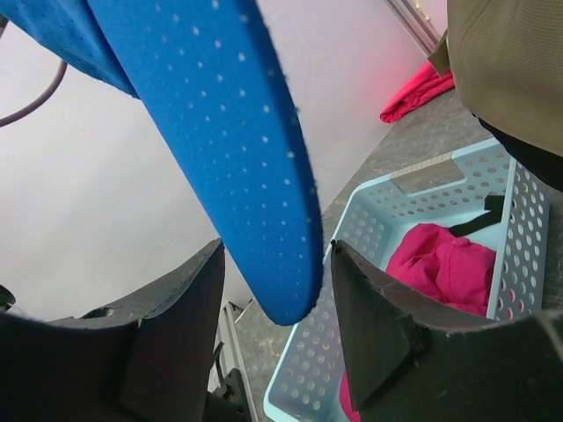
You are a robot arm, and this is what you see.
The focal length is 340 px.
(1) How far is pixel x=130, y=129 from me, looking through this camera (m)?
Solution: 0.631 meters.
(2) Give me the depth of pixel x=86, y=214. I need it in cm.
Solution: 64.5 centimeters.
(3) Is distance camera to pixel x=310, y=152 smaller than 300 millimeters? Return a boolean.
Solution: False
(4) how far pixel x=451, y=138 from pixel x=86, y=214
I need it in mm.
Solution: 649 millimeters.
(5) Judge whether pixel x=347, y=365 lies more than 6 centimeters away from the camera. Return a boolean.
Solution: True
